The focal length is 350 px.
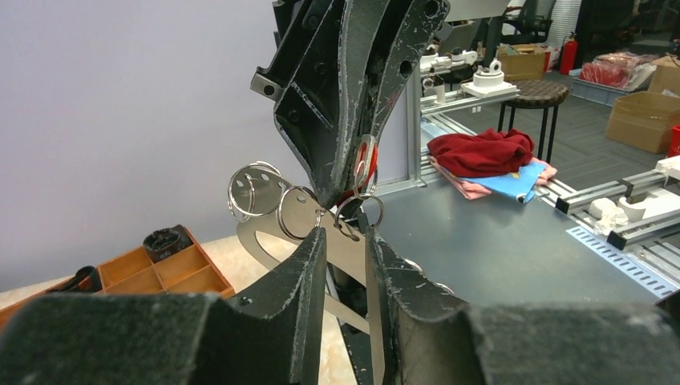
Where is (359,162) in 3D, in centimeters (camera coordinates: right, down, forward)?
(0.6, -1.3, 15.1)

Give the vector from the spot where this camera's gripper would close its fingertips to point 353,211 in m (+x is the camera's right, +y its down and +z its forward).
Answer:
(0.003, -0.011, 0.004)

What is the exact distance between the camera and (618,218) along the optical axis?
652 millimetres

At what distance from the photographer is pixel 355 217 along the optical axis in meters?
0.159

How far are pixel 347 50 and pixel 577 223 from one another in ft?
2.312

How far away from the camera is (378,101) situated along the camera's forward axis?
16.6cm

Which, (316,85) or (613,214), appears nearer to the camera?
(316,85)

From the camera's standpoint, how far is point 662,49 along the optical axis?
337.6cm

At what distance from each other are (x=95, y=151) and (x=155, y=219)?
7.47 inches

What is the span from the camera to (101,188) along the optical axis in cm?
72.9

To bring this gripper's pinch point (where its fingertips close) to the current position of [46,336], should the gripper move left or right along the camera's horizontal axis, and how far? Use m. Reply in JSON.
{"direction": "left", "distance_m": 0.028}

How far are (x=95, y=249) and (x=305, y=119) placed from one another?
83.1 centimetres

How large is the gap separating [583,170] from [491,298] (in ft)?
7.233

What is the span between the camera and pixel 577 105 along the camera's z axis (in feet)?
10.796

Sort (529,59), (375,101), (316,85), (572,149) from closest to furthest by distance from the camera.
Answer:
(375,101) < (316,85) < (572,149) < (529,59)

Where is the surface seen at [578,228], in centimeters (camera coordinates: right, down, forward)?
(45.3, 6.9, 66.7)

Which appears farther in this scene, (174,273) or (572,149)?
(572,149)

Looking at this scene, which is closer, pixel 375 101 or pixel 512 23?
pixel 375 101

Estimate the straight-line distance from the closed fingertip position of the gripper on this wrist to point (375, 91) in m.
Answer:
0.073

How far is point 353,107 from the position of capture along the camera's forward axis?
157 mm

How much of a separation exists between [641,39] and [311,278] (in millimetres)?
5073

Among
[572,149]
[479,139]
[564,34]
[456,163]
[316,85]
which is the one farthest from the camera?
[564,34]

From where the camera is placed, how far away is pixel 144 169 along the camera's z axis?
734 mm

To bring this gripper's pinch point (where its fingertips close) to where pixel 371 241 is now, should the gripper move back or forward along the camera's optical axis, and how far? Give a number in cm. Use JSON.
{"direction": "back", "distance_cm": 2.2}

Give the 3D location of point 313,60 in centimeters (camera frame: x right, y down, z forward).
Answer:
(-1.7, -7.0, 18.4)

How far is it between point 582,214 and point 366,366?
0.541 meters

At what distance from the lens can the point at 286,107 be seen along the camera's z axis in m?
0.194
